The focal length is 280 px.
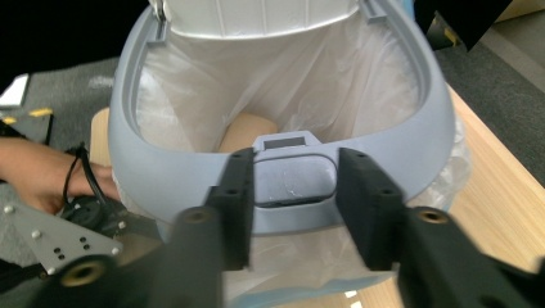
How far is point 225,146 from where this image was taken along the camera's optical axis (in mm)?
309

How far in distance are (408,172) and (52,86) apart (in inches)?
73.39

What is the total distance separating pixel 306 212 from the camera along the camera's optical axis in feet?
0.307

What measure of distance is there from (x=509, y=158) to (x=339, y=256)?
40.7 cm

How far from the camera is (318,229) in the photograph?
0.094m

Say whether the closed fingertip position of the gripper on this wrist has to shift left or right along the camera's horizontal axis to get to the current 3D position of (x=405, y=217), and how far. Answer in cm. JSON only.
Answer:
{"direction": "right", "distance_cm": 2.5}

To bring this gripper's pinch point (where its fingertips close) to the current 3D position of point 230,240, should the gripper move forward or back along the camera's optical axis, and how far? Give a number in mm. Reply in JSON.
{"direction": "back", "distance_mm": 34}

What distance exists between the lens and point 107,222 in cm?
26.4

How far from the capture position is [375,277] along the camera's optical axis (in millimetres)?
174

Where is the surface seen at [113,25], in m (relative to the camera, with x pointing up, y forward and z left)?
(0.545, 1.173, 0.669)

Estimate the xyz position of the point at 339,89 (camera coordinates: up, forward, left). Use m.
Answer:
(0.065, 0.280, -0.068)

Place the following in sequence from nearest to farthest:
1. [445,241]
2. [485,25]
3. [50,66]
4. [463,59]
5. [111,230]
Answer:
[445,241]
[111,230]
[485,25]
[50,66]
[463,59]

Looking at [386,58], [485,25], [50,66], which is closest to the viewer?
[386,58]

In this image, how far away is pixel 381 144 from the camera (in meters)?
0.124

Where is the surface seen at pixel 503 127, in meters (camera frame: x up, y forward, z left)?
(0.114, 1.214, -1.013)

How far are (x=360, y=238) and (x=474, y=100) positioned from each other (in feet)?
5.103

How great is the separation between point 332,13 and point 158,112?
149 millimetres

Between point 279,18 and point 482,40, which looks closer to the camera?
point 279,18

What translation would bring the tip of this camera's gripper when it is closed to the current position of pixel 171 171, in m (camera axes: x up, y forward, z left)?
(-0.001, 0.012, 0.054)

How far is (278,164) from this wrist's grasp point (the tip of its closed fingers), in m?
0.012

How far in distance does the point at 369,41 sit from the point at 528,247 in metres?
0.332

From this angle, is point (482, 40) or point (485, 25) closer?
point (485, 25)

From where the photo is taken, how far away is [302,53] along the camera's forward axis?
0.854 feet

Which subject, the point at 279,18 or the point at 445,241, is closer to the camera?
the point at 445,241

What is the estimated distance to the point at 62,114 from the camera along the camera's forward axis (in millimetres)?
1368

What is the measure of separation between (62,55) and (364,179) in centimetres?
153.7

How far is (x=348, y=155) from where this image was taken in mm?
92
